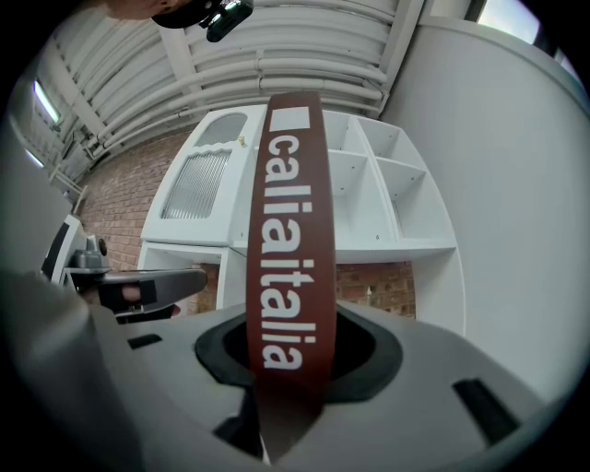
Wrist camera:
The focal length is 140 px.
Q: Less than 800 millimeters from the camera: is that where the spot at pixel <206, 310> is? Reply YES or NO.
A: YES
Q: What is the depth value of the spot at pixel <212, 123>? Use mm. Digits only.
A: 451
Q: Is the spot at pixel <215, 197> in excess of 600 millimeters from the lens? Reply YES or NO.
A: NO
